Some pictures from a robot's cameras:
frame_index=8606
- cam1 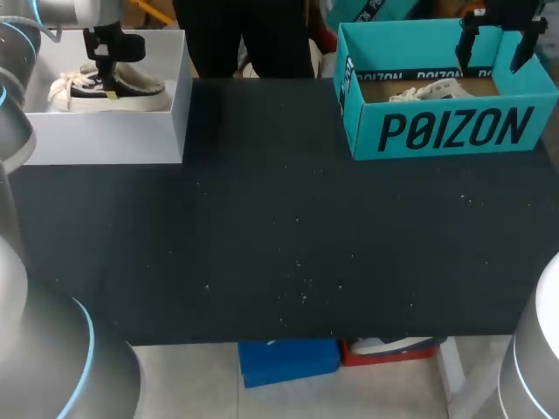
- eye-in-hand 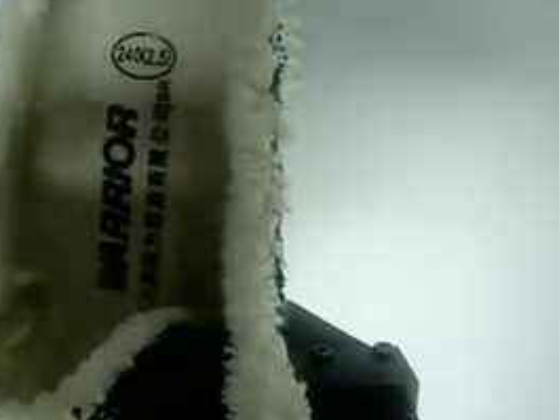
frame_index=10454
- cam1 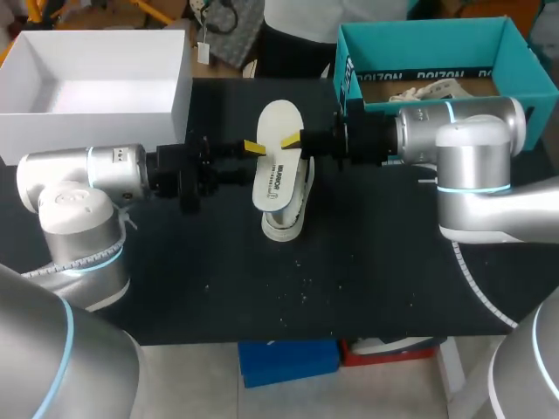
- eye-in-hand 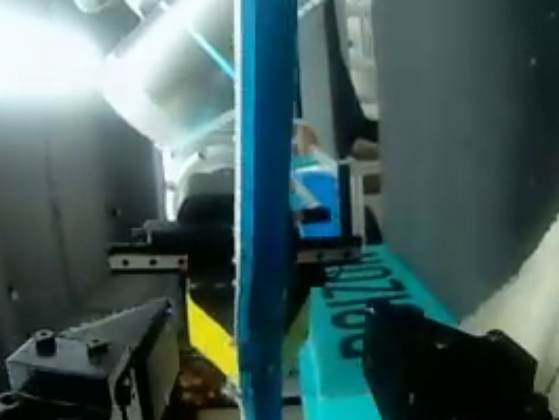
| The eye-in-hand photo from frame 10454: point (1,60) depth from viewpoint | 100.1 inches |
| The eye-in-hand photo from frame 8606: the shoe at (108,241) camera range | 4.8 inches |
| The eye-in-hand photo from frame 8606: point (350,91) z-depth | 5.3 inches |
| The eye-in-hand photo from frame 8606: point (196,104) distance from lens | 4.5 inches |
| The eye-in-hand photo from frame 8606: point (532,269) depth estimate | 6.3 inches |
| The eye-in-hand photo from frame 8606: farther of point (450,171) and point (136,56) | point (450,171) |
